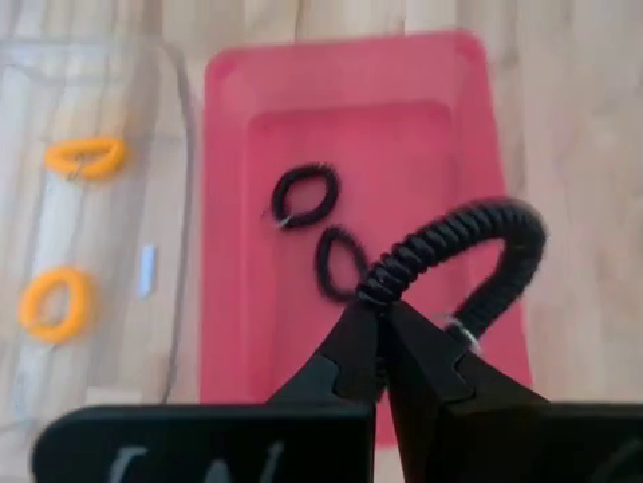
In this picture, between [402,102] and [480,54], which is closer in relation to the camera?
[480,54]

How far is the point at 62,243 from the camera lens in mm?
352

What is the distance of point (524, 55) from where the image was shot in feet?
1.14

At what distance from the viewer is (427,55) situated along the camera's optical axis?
0.991ft

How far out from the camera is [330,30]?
0.37 meters

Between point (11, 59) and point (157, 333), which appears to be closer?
point (157, 333)

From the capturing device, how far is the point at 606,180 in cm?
31.7

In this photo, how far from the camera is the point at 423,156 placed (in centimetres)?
33.5

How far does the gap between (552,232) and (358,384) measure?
0.30 meters

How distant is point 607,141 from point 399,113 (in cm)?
16.2

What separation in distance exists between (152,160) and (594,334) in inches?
14.35

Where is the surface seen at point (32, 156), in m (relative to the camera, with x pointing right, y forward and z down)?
(-0.241, 0.371, -0.071)

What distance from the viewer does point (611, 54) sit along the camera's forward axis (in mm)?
339

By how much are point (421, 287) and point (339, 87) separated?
16.4cm

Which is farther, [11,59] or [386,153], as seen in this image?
[11,59]

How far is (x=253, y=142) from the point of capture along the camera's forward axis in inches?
13.79

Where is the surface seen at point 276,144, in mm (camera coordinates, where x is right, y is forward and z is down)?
(-35, 348, -77)

